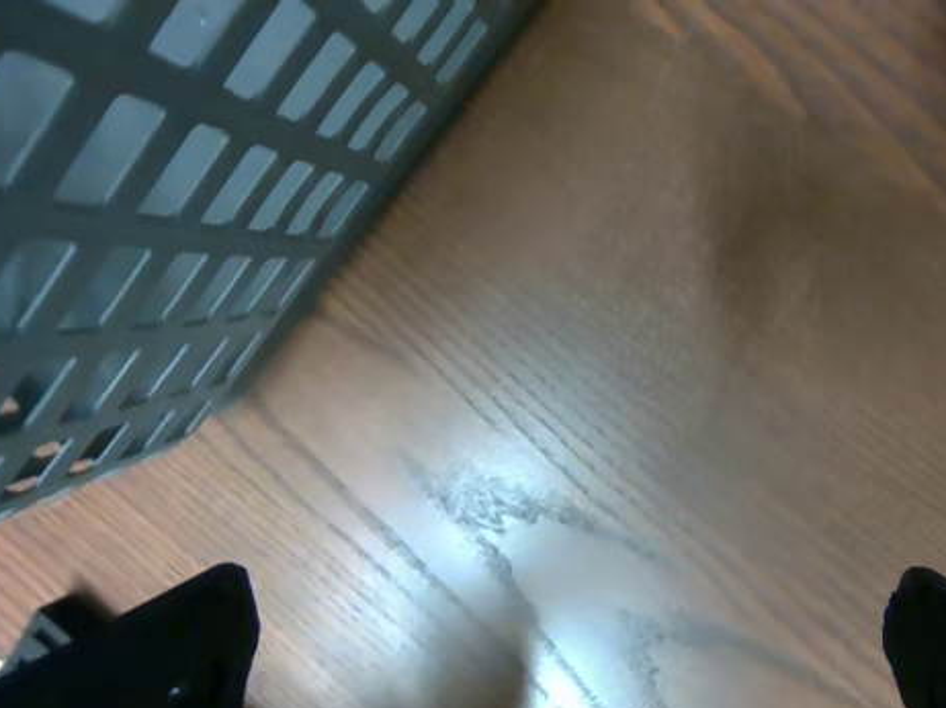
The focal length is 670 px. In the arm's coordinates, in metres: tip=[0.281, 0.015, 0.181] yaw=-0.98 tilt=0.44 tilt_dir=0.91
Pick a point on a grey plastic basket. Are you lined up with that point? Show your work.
Grey plastic basket: at (162, 146)
Going straight down, the gripper lands at: (631, 429)
Error right in the image ≈ -0.096 m
Error up in the image ≈ 0.080 m
Image right, in the arm's axes = (cos(yaw), sin(yaw)) = (cos(-0.98), sin(-0.98)) = (0.557, -0.830)
Image up, in the arm's axes = (-sin(yaw), cos(yaw)) = (0.830, 0.557)
Move = error right × image right + error up × image up = -0.096 × (0.557, -0.830) + 0.080 × (0.830, 0.557) = (0.013, 0.124) m
Target = tip + move = (0.281, 0.015) + (0.013, 0.124) = (0.294, 0.139) m
Length of the move = √(0.013² + 0.124²) = 0.125 m
Lined up (within 0.02 m)? 0.125 ≥ 0.02, so no
